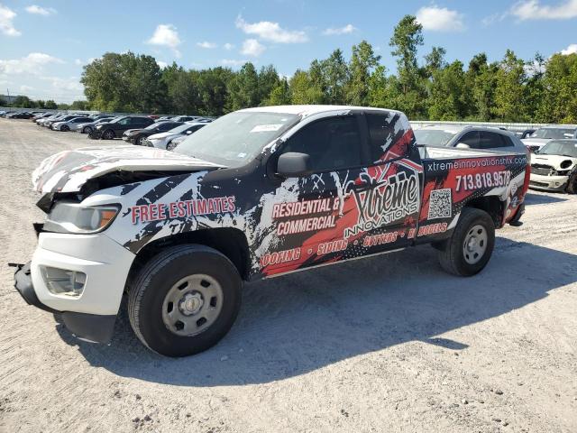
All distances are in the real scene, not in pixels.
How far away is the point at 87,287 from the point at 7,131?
39316 mm

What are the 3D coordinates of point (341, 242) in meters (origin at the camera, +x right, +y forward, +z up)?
(0.49, 4.20, -0.24)

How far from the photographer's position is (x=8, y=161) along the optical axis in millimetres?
15773

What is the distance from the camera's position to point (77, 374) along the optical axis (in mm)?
3205

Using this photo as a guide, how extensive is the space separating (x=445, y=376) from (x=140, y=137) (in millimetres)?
24143

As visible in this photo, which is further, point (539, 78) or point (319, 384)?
point (539, 78)

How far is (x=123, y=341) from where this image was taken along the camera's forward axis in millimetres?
3674

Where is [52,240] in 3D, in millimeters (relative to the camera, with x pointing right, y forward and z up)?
(-1641, 3160, -166)

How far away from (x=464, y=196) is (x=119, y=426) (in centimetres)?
424

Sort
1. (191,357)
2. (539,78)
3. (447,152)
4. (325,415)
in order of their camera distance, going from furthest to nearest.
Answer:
1. (539,78)
2. (447,152)
3. (191,357)
4. (325,415)

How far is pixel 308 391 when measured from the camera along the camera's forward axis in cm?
312

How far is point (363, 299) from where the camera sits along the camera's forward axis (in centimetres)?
474

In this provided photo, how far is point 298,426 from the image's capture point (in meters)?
2.77

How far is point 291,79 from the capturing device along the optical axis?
73.9m

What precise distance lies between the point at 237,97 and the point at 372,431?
78.5 metres

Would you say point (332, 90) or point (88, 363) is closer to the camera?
point (88, 363)

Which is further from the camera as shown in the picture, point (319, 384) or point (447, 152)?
point (447, 152)

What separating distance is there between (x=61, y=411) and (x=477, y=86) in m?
44.2

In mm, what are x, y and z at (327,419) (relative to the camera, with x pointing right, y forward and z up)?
(244, 2828, -1266)

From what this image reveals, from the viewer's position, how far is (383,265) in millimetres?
5855

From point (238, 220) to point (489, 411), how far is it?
219 centimetres

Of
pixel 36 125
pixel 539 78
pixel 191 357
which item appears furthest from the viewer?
pixel 36 125

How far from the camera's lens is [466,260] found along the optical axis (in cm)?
546
